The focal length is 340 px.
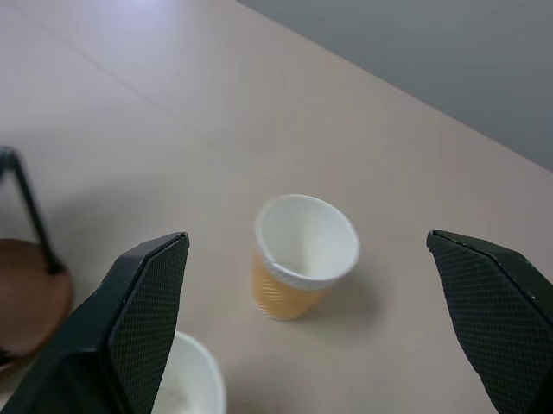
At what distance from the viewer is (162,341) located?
0.257 feet

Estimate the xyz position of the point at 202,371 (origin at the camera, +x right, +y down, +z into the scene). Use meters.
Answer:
(-0.037, 0.088, 0.181)

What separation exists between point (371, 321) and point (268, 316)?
0.306 ft

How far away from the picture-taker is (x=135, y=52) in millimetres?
512

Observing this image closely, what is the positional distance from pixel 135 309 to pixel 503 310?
0.074m

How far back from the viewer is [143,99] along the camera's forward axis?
1.449 ft

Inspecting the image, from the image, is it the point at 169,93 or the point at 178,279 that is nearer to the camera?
the point at 178,279

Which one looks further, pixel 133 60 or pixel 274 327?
pixel 133 60

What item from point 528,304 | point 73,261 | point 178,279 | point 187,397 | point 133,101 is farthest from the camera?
point 133,101

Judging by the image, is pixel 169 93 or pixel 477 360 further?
pixel 169 93

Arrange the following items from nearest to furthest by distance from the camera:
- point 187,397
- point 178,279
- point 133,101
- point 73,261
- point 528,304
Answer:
point 528,304, point 178,279, point 187,397, point 73,261, point 133,101

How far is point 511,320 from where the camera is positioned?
6.8 cm

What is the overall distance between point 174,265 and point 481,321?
0.075 meters

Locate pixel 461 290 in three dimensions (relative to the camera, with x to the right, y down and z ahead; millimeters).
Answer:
(48, 21, 86)

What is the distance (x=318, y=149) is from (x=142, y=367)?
1.367ft

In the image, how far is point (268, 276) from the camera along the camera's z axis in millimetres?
246

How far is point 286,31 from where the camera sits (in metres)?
0.702

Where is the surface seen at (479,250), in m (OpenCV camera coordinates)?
(0.049, 0.010, 0.079)

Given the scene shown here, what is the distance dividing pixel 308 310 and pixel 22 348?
0.696 feet

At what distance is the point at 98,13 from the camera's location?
0.563 meters

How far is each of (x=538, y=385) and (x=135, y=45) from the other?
1.973ft

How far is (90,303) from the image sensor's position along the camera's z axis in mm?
63

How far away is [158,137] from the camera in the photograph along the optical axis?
401 mm
